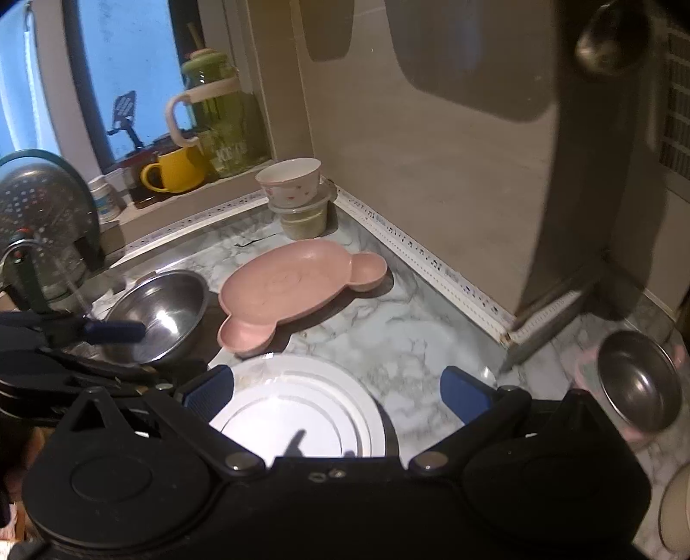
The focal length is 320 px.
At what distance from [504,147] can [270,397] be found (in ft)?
1.061

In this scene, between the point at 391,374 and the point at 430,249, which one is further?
the point at 430,249

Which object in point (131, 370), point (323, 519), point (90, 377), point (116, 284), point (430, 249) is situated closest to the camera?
point (323, 519)

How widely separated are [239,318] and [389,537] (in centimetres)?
39.6

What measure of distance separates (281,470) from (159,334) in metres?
0.464

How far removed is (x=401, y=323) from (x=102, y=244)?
561mm

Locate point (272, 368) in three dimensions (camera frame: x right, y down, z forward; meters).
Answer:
(-0.070, 0.083, 0.335)

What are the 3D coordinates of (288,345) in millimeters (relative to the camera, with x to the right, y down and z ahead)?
(-61, 67, 396)

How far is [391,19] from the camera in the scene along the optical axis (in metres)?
0.240

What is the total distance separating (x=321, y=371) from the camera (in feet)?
1.057

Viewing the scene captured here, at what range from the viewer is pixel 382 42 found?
0.273m

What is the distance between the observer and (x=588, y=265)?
323 millimetres

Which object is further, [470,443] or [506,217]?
[506,217]

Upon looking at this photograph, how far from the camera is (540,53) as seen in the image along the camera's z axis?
5.40 inches

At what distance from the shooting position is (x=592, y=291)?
0.373 meters

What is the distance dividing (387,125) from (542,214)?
22.0cm

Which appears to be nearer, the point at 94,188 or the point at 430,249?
the point at 430,249

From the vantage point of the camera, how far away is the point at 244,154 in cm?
56.0

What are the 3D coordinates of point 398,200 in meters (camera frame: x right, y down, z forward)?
(0.079, -0.118, 0.400)

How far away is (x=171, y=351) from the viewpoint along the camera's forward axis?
1.135 ft

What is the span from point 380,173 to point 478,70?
227mm

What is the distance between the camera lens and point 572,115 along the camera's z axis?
0.161 m

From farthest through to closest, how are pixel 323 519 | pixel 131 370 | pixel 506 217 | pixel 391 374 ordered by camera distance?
pixel 391 374 > pixel 506 217 > pixel 131 370 > pixel 323 519
